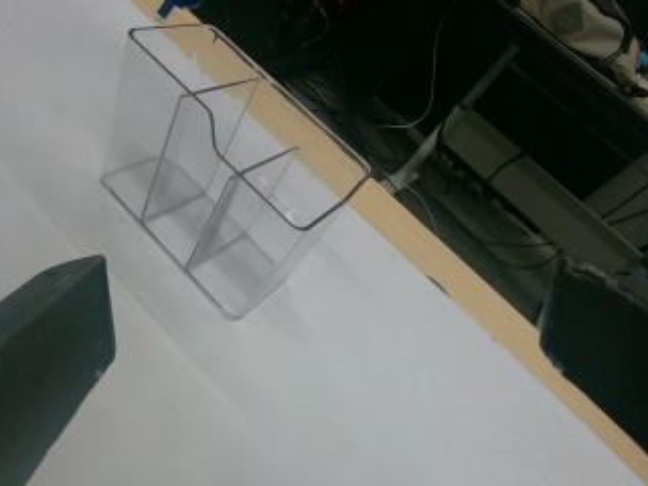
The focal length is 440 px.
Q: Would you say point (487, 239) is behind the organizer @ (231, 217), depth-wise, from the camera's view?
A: Yep.
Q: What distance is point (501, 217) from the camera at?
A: Looks like 206.1 cm.
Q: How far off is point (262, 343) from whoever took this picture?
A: About 25.4 cm from the camera.
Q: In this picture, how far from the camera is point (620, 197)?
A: Roughly 181.8 cm from the viewpoint.
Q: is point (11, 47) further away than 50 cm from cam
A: Nope.
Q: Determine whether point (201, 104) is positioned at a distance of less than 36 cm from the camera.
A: Yep.
